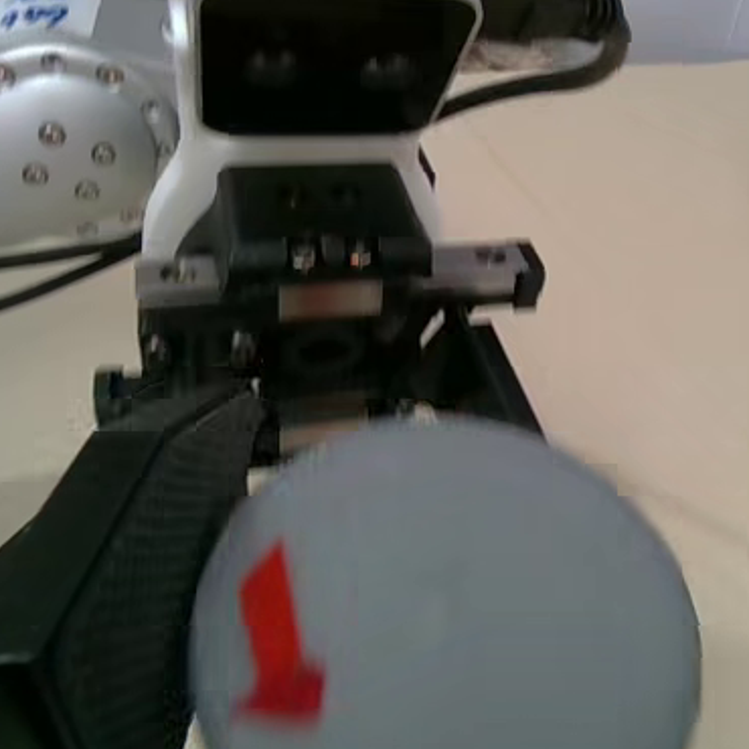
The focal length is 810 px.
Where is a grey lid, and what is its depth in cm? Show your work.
Position in the image: (494, 616)
Endpoints: (195, 619), (695, 619)
Apparent size = 695 - 195 = 500 px
True size ≈ 4.6 cm
Distance = focal length * true size / apparent size = 810 * 4.6 / 500 = 7.5 cm
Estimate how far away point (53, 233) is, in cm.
20.3
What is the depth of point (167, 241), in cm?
15.9
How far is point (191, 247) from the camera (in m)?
0.156
